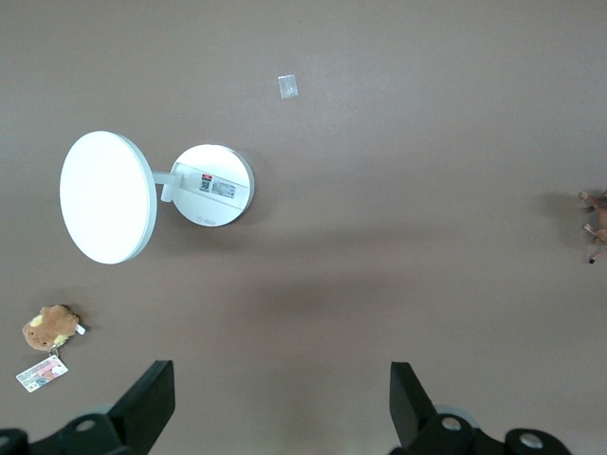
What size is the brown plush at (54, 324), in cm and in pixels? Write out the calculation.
True size ~ 7.9 cm
Opposite edges: (32, 346), (69, 310)
Size in pixels = sqrt((69 - 32)**2 + (346 - 310)**2) = 52 px
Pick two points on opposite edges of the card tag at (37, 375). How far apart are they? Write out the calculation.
True size ~ 8.1 cm
Opposite edges: (22, 384), (62, 362)
Size in pixels = sqrt((62 - 22)**2 + (384 - 362)**2) = 46 px
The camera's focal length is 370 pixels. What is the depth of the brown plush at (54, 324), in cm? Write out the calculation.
Depth = focal length * true size / size in pixels = 370 * 7.9 / 52 = 56.2 cm
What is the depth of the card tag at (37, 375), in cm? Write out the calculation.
Depth = focal length * true size / size in pixels = 370 * 8.1 / 46 = 65.2 cm
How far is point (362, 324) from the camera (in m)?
0.596
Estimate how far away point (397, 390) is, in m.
0.136
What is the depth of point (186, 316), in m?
0.605
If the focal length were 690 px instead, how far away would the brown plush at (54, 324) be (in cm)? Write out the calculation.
Depth = focal length * true size / size in pixels = 690 * 7.9 / 52 = 104.8 cm
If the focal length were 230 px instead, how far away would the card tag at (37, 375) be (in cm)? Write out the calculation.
Depth = focal length * true size / size in pixels = 230 * 8.1 / 46 = 40.5 cm
